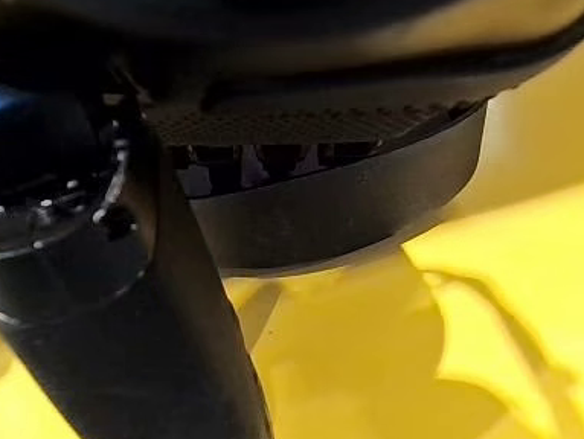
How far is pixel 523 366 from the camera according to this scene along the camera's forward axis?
0.134 metres

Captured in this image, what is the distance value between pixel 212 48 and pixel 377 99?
2.3 cm

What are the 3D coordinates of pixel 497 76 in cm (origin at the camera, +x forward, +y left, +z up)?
(6.5, -2.7, 1.8)

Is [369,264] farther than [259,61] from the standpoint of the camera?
Yes

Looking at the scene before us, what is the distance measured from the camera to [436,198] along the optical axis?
164 millimetres

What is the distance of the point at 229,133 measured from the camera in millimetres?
71

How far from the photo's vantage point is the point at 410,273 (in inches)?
6.55

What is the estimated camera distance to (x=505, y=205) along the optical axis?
18.4 cm

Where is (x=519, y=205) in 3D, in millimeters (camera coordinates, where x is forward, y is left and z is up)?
(182, -84, 5)

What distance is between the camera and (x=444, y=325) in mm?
148

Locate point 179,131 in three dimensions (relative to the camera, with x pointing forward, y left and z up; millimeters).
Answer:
(69, 17, 13)

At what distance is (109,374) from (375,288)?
4.74 inches

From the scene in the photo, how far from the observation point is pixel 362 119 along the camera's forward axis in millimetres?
71

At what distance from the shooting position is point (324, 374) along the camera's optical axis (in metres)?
0.142

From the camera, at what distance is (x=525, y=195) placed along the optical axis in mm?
185

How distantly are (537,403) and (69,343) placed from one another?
12.3 centimetres

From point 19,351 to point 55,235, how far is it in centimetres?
1.7

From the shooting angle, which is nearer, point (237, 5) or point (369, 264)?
point (237, 5)

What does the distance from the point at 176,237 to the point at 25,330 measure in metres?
0.021

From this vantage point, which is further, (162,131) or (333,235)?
(333,235)
